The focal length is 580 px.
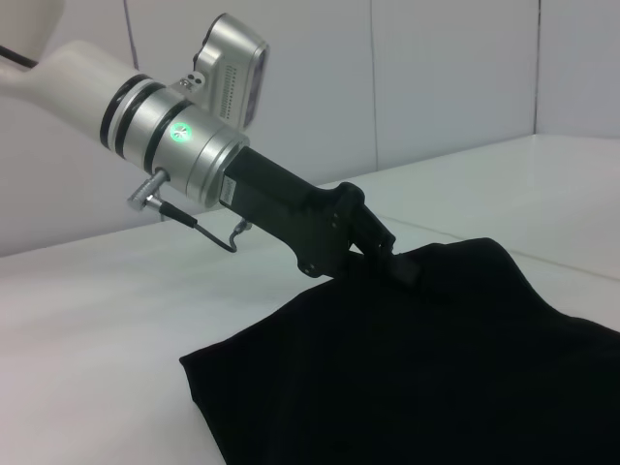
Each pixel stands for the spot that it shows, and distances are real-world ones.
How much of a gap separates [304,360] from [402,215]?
0.387 metres

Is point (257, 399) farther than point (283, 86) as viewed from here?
No

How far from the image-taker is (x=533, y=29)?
114.3 centimetres

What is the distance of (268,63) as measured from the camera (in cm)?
86.7

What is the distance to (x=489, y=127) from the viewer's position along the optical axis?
1.155 metres

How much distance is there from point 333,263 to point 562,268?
22.9 centimetres

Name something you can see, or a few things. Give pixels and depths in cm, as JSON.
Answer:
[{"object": "cloth", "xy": [436, 359], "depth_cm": 38.3}]

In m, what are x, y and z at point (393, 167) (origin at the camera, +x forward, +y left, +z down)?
(1.051, -0.139, -0.120)

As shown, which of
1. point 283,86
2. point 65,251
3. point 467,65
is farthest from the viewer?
point 467,65

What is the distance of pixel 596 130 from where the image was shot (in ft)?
3.686

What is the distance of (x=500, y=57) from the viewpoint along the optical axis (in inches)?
43.98

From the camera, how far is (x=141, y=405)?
37.7cm

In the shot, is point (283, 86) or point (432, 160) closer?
point (283, 86)

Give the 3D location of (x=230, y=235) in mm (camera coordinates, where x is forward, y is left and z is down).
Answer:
(728, 107, 3)

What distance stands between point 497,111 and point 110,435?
3.277 feet

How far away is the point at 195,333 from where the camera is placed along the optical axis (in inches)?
18.44

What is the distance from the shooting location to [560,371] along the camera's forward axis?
0.362 m

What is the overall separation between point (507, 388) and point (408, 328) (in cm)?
8.9
